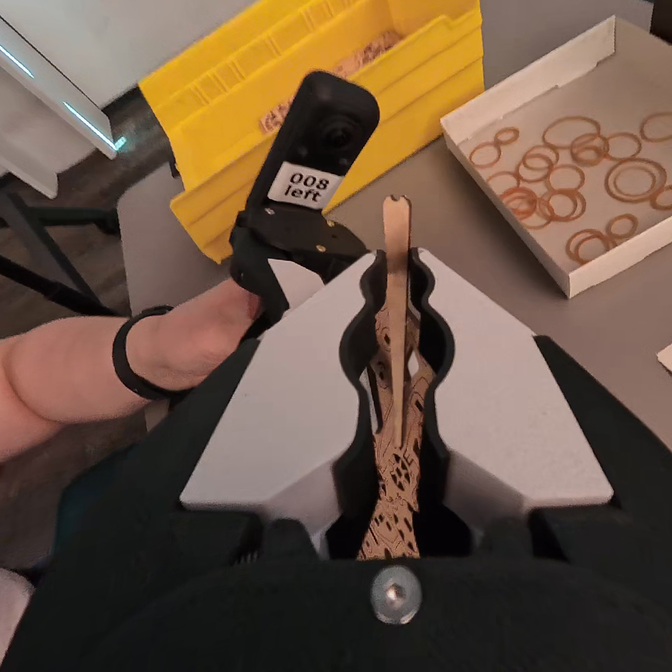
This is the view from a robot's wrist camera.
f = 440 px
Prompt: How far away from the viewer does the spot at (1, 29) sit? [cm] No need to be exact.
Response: 199 centimeters

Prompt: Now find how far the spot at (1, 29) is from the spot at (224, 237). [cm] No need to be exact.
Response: 243 centimeters

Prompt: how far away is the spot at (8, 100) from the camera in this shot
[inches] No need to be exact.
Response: 84 inches

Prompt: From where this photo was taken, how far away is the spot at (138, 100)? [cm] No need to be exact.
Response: 242 centimeters

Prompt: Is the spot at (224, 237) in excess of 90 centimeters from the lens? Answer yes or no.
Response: no

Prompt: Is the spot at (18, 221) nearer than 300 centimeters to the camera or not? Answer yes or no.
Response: yes

